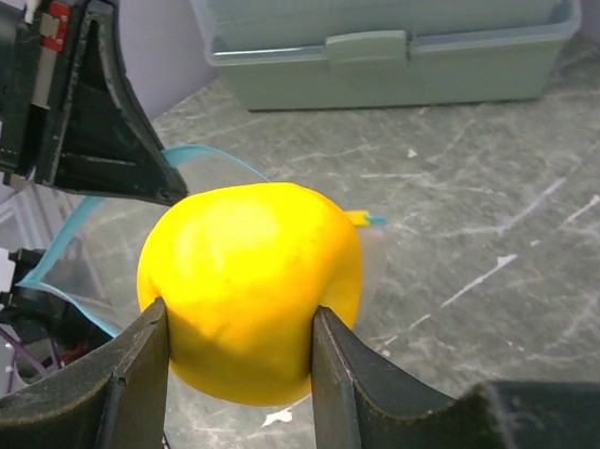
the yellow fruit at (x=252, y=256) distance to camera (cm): 13.2
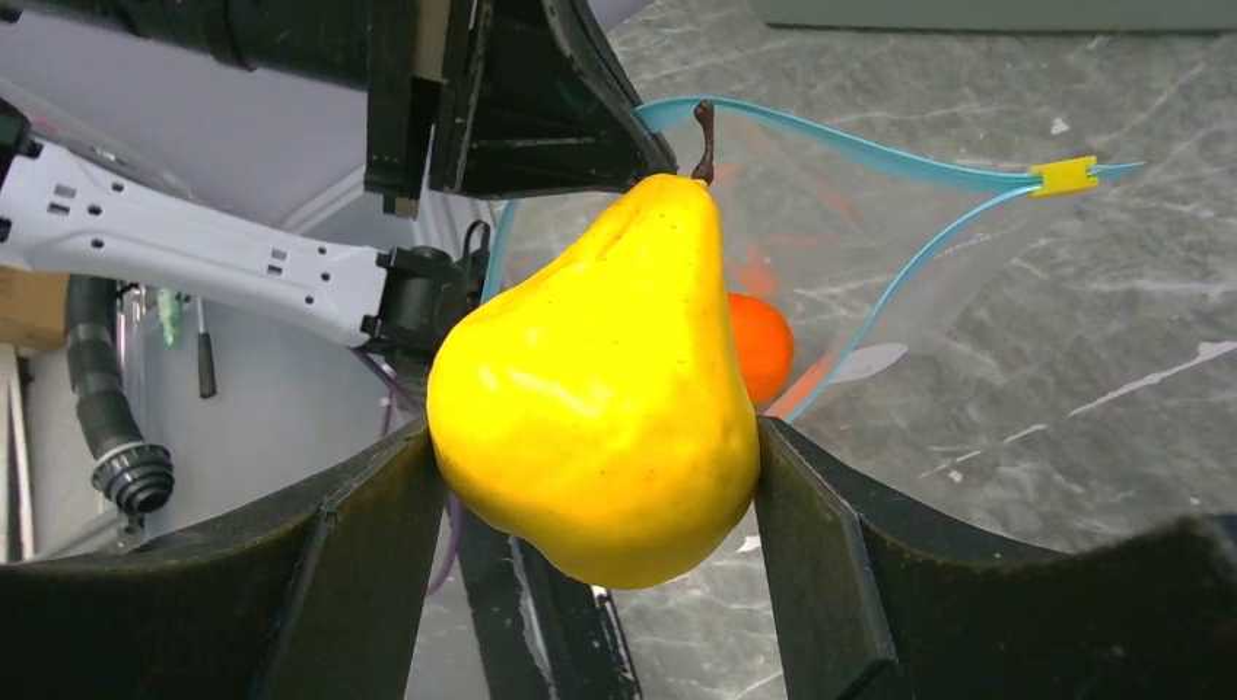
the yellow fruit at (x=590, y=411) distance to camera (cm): 11.4
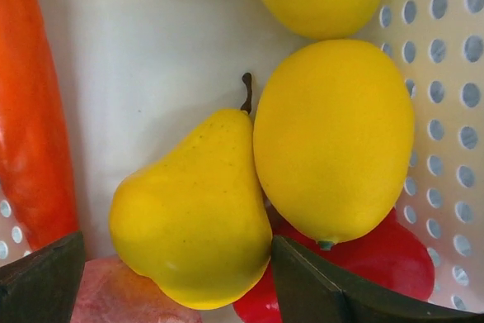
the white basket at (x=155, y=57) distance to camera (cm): 17.4
